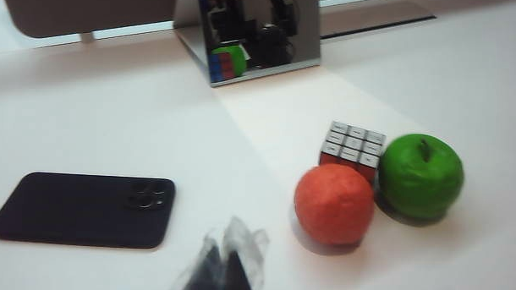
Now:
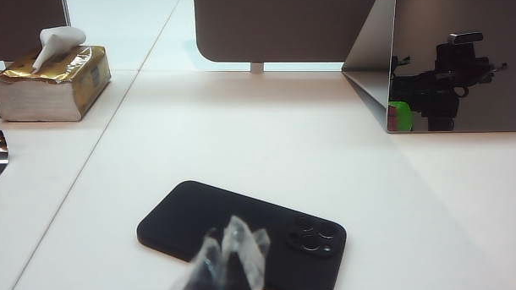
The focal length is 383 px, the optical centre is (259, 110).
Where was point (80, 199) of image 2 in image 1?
out of view
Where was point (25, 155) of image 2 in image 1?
out of view
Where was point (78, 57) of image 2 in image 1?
out of view
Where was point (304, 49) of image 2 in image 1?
[131, 14]
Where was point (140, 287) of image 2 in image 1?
[6, 275]
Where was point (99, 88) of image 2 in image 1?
out of view
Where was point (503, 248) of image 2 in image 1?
[286, 165]
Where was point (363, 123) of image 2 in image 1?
[192, 81]
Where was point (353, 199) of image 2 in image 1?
[182, 153]
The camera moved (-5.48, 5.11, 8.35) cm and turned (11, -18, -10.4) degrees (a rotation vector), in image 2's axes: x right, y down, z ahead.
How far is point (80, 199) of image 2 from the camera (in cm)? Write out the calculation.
Same point in image 1: out of view, so can't triangulate
Depth ≈ 36.2 cm
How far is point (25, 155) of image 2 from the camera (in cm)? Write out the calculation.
Same point in image 1: out of view, so can't triangulate
Depth ≈ 42.3 cm
